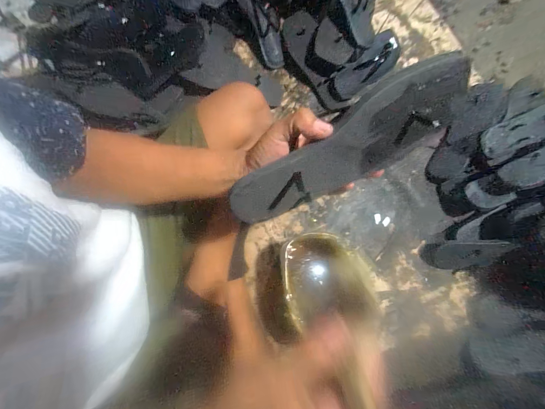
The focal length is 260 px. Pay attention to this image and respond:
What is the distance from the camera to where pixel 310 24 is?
23.80 inches

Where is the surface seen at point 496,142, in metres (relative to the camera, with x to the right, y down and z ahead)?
(0.462, -0.129, 0.545)

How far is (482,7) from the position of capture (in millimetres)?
720

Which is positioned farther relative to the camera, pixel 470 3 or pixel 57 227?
pixel 470 3

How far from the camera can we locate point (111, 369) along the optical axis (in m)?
0.273

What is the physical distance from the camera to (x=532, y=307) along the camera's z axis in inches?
20.70

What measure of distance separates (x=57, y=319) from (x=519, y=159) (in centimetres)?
74.2

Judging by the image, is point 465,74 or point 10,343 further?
point 465,74

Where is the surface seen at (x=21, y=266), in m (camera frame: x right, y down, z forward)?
(-0.165, 0.040, 0.173)

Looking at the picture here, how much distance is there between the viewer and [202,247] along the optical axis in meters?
0.471

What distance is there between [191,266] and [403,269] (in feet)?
1.480

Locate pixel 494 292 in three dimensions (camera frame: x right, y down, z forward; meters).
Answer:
(0.465, 0.184, 0.554)

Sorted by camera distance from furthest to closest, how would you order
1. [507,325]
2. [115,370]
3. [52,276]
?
[507,325], [115,370], [52,276]

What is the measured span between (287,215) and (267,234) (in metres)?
0.063

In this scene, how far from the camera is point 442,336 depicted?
1.823 feet

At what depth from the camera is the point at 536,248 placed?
0.479 meters

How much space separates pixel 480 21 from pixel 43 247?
40.65 inches

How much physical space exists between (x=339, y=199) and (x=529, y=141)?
387mm

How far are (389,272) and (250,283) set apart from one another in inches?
12.09

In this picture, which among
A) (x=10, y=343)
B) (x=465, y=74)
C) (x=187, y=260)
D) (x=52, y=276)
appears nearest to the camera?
(x=10, y=343)

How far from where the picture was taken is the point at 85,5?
20.83 inches

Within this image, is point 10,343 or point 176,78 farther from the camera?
point 176,78

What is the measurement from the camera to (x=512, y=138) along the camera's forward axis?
21.11 inches
